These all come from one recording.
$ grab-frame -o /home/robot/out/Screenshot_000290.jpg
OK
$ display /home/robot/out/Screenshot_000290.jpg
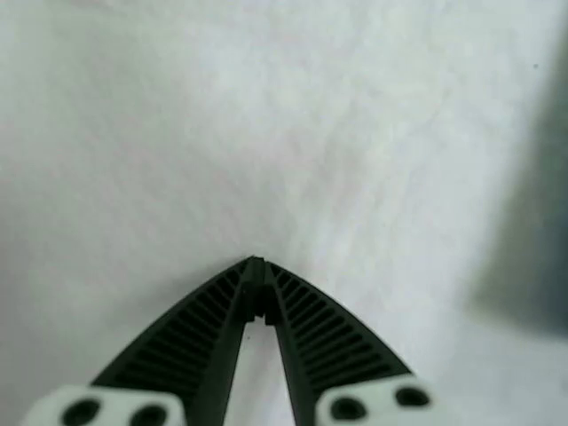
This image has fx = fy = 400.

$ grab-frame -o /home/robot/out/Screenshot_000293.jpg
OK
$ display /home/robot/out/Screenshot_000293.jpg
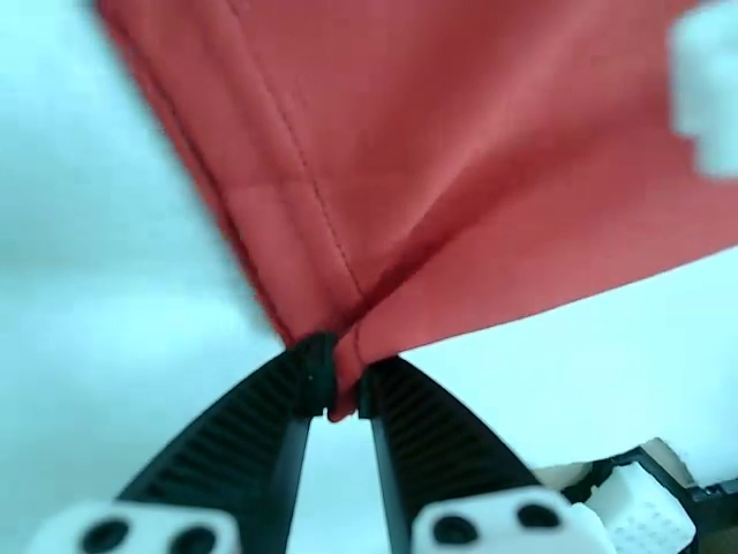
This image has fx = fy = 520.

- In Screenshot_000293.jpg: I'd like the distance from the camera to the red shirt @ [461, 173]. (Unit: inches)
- 4.8 inches
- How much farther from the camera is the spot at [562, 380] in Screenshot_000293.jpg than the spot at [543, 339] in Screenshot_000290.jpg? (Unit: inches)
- 2.4 inches
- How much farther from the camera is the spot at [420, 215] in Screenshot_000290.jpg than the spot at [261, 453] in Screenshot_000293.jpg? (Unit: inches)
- 1.1 inches
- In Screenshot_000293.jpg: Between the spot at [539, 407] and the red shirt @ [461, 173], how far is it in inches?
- 4.1 inches
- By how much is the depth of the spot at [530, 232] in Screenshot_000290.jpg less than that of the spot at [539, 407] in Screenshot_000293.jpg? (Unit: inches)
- 2.7 inches
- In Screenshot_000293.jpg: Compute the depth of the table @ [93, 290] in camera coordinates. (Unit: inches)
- 5.3 inches
